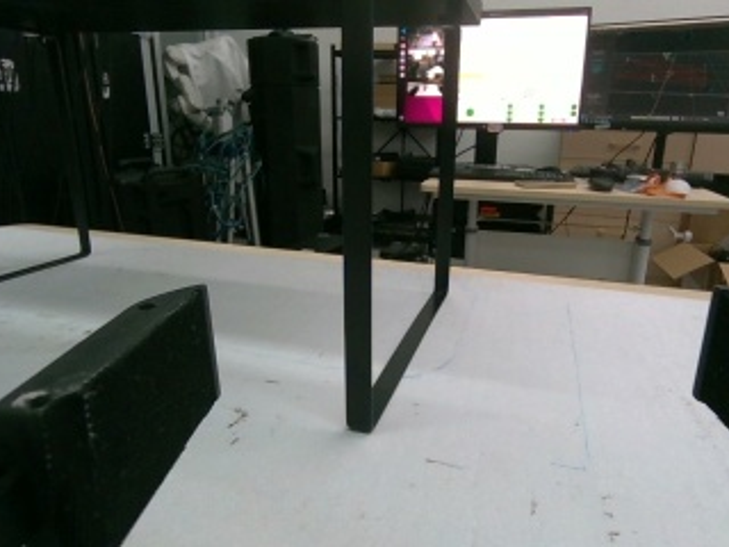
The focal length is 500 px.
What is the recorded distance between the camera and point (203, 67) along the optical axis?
7.700ft

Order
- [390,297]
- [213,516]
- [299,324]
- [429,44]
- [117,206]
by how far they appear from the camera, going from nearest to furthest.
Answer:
[213,516] < [299,324] < [390,297] < [429,44] < [117,206]

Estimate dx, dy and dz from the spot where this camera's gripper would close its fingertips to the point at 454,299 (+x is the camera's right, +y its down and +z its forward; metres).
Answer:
(0.052, 0.014, 0.276)

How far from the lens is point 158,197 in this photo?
6.526 feet

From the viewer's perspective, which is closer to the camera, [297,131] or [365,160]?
[365,160]

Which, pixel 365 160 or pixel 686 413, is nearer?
pixel 365 160

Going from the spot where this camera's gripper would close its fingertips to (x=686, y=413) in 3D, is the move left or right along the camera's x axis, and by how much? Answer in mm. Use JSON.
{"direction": "right", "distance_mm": 140}

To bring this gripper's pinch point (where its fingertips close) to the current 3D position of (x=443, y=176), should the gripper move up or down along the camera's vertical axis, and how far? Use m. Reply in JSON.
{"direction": "up", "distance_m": 0.080}

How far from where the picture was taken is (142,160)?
85.27 inches

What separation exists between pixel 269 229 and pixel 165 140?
624 mm

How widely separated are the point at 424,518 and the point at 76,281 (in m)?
0.37

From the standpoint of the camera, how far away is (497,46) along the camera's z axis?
1520 millimetres

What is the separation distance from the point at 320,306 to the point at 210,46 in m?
2.35

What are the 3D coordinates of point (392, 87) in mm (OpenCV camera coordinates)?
(180, -1139, 3024)

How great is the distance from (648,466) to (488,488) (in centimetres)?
7.1

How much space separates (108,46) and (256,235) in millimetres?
995

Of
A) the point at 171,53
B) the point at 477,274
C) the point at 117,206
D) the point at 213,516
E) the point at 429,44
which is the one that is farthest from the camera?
the point at 171,53

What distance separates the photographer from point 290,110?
2.41m

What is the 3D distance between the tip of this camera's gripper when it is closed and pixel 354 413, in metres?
0.12

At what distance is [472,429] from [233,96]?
2456mm

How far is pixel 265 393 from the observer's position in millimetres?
259

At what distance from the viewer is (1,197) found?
178.6 centimetres

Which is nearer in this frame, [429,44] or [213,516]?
[213,516]

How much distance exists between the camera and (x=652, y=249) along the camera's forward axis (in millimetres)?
2035

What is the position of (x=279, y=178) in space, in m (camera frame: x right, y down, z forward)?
(-0.417, -0.470, 2.509)

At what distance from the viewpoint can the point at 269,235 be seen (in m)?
2.60

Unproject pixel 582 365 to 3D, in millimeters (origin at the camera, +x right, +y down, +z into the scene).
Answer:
(127, 54, 279)
